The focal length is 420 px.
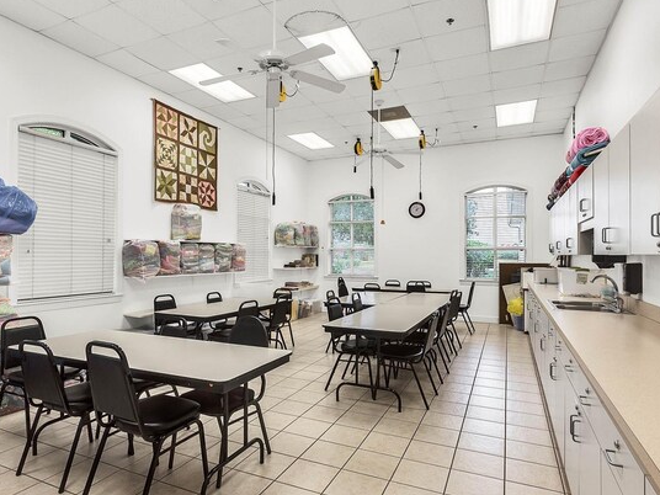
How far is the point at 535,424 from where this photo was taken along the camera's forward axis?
12.2ft

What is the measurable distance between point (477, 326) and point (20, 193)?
7.72 m

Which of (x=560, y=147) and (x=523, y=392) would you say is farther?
(x=560, y=147)

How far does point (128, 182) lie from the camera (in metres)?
5.56

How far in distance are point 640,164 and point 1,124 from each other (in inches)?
210

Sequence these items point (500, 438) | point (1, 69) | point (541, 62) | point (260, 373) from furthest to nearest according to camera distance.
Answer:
point (541, 62), point (1, 69), point (500, 438), point (260, 373)

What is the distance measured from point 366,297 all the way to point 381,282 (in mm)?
3096

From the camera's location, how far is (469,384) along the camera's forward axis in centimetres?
475

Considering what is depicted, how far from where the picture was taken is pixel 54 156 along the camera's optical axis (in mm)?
4667

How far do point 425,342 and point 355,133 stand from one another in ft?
17.3

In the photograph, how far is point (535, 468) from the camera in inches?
116

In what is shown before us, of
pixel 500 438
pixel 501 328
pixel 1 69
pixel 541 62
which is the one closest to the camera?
pixel 500 438

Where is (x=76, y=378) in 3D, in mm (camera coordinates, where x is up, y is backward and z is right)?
(-1267, -3945, -2447)

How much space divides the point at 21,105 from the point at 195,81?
222cm

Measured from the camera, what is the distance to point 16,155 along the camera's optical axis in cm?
420

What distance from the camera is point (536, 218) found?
8724 millimetres

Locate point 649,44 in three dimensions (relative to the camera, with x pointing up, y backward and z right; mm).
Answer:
(1560, -3341, 2453)

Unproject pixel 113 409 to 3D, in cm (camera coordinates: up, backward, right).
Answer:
(-93, -235, -124)

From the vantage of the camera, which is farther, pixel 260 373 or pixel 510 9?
pixel 510 9

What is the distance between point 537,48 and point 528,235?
15.3ft

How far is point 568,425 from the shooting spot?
2493 mm

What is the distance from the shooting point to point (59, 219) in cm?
472

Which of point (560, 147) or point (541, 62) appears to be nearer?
point (541, 62)
